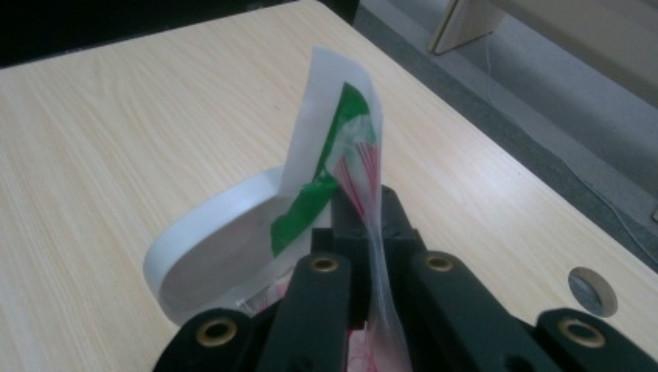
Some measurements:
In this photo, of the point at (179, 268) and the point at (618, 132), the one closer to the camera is the point at (179, 268).
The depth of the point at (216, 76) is 0.40 meters.
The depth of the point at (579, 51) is 1.20 meters.
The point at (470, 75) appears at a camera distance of 1.54 meters.
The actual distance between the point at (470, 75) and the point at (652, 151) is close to 0.84 meters.
